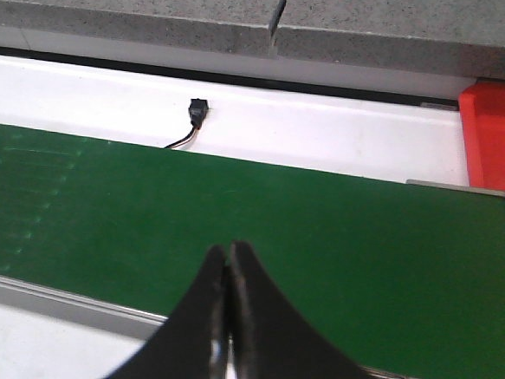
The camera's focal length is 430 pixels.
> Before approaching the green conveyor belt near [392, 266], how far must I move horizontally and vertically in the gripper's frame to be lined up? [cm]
To center the green conveyor belt near [392, 266] on the tool axis, the gripper moves 11.5 centimetres right and 10.6 centimetres down.
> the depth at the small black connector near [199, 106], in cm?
Looks like 50.6 centimetres.
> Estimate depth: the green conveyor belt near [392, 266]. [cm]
About 30.5 centimetres.
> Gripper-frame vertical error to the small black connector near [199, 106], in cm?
The up/down offset of the small black connector near [199, 106] from the tool axis, in the gripper's frame, is 4.6 centimetres down.
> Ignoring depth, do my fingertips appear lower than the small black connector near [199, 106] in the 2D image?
Yes.
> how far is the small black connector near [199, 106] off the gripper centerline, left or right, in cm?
Roughly 3.6 centimetres left for the small black connector near [199, 106].
